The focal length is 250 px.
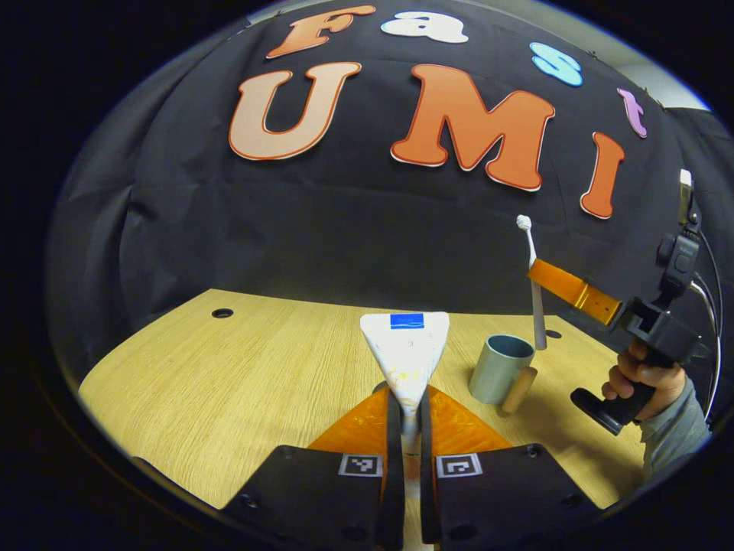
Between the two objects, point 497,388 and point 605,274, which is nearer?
point 497,388

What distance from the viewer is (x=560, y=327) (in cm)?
55.4

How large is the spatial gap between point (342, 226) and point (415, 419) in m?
0.50

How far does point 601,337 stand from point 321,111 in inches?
42.12

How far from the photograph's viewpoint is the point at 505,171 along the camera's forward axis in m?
0.46

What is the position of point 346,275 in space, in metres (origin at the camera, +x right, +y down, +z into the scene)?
(-0.050, 0.001, 0.599)

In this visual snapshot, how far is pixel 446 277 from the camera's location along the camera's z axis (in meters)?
0.59

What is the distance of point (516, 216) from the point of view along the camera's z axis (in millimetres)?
505

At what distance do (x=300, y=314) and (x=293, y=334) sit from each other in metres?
0.10

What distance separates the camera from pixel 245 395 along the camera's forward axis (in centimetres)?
29.0

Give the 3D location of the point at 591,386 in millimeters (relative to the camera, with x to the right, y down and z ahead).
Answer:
(440, 260, 284)

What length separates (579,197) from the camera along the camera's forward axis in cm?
44.4

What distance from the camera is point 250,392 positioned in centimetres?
29.9

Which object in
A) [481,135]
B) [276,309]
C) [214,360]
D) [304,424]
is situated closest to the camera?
[304,424]

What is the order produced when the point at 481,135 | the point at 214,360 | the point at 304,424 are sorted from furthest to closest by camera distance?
the point at 481,135
the point at 214,360
the point at 304,424

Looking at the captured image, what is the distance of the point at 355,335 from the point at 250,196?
17.37 inches

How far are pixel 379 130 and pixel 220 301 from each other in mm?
608

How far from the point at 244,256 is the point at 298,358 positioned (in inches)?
13.68

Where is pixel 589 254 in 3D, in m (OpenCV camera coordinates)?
(0.651, -0.080, 0.498)

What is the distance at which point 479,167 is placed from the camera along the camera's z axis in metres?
0.46

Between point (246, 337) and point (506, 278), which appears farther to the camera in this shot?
point (506, 278)

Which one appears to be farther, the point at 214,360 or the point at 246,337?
the point at 246,337

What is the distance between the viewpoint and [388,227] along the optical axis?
541 millimetres
